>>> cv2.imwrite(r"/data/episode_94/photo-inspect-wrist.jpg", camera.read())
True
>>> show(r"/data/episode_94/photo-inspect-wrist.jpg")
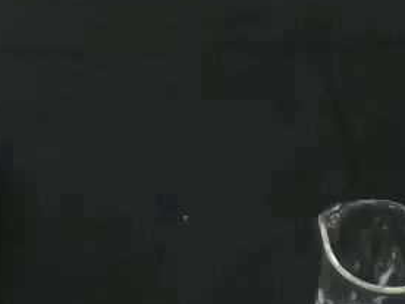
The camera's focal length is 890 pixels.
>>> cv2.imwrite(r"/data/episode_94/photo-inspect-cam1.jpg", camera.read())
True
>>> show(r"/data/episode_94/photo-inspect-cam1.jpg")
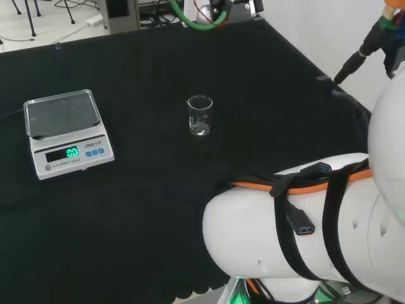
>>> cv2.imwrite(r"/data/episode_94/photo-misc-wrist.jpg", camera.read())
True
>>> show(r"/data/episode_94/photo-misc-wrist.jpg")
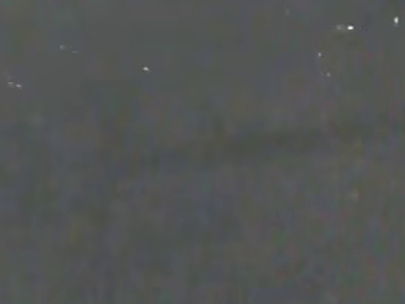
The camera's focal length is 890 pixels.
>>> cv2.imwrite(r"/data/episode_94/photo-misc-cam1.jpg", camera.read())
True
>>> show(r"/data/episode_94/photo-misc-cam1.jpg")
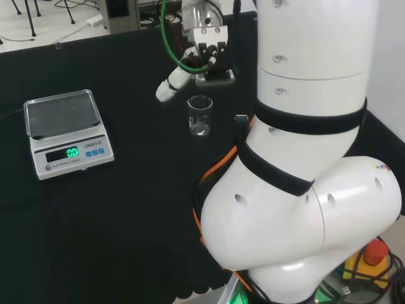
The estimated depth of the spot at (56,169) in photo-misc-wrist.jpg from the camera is 0.28 m.
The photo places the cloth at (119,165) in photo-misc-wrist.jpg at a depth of 0.28 m.
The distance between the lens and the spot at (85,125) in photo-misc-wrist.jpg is 0.28 m.
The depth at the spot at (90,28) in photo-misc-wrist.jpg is 0.29 m.
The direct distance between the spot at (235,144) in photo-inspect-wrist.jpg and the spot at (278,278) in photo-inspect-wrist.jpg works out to 0.13 m.
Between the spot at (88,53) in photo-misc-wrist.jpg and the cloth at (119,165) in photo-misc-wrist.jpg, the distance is 0.04 m.
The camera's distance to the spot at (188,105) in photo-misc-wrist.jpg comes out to 0.28 m.
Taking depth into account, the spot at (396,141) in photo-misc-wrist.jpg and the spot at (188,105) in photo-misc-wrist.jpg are 0.07 m apart.
